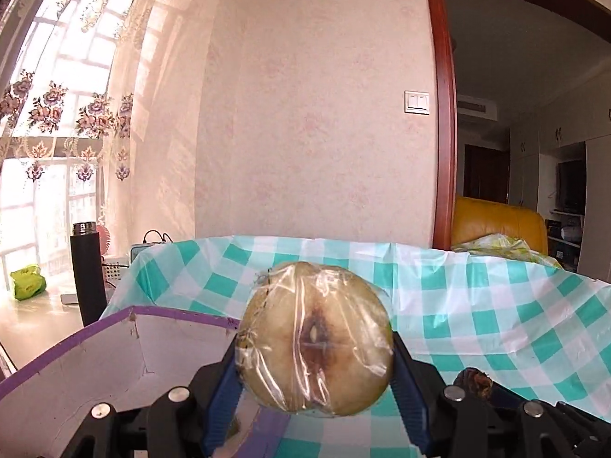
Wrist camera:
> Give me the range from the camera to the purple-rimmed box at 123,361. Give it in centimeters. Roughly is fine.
32 cm
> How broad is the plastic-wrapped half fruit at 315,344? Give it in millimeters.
58 mm
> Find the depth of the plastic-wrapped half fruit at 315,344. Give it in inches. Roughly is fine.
4 in
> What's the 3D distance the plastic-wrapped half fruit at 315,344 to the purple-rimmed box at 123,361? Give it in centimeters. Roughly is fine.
38 cm
